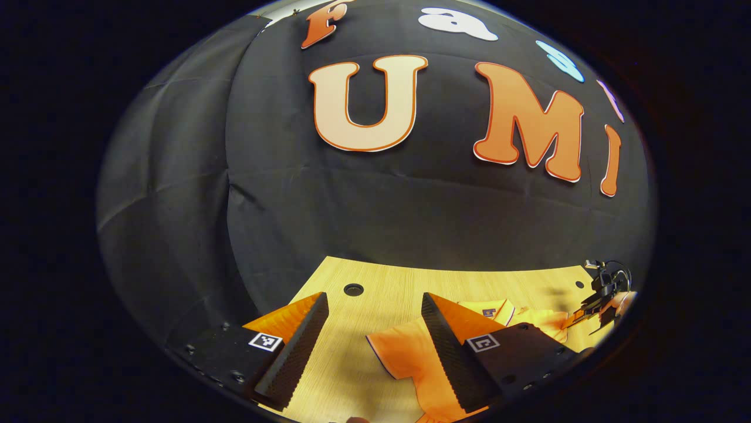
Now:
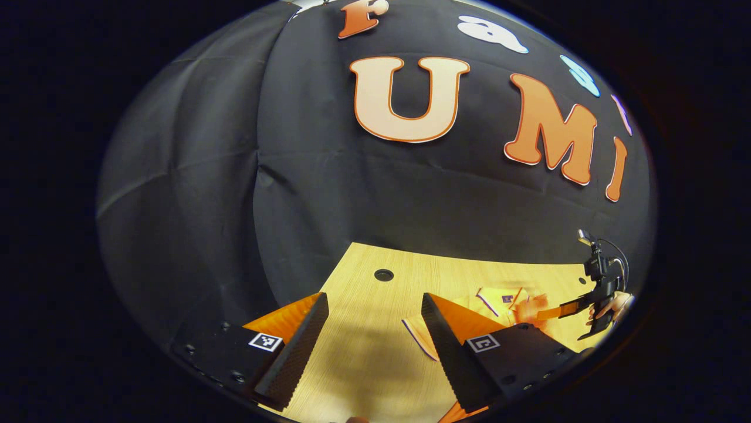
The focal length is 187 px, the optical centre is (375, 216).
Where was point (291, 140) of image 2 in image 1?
[257, 157]
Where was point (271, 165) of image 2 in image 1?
[240, 183]
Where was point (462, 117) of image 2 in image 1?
[422, 119]
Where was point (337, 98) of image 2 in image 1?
[297, 112]
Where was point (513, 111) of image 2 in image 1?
[481, 105]
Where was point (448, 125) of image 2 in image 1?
[407, 129]
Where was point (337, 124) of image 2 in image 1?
[298, 138]
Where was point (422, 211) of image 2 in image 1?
[390, 222]
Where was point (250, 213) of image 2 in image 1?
[225, 230]
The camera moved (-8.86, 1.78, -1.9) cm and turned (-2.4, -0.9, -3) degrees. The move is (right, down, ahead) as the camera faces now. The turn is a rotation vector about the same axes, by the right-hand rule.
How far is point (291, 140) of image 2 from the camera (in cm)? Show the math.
Match in image 1: (257, 157)
Lens distortion: too large to triangulate
Depth by eye ≈ 47.5 cm
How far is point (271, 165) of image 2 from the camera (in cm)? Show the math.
Match in image 1: (240, 183)
Lens distortion: too large to triangulate
Depth by eye ≈ 49.2 cm
